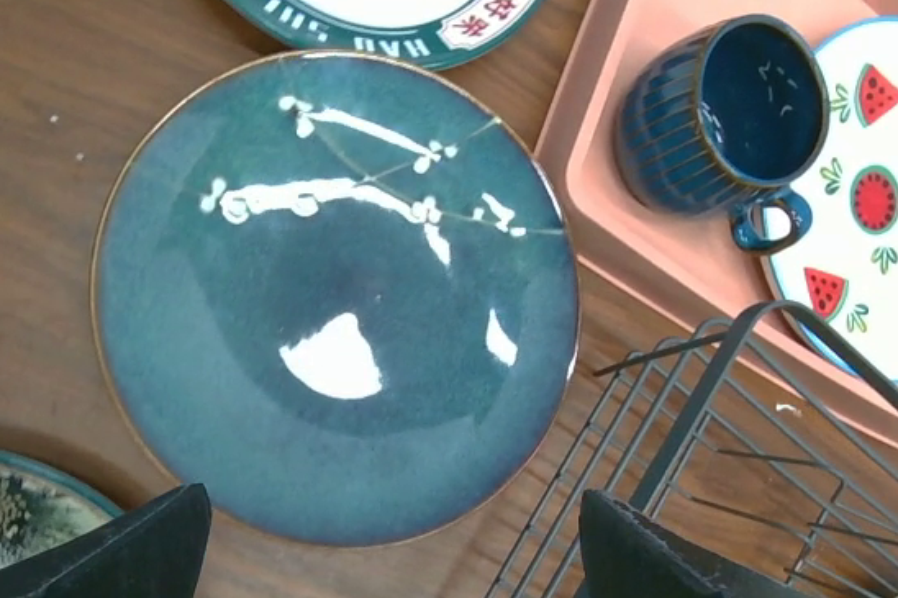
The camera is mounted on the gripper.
With 12 o'clock as straight ahead, which is closer to the direction of the dark blue cup for a viewer at the camera looking where it looks: 9 o'clock or 3 o'clock?
a: 3 o'clock
b: 9 o'clock
a
Should someone who says the dark blue cup appears left of the gripper in the wrist camera view be corrected?
a: yes
b: no
a
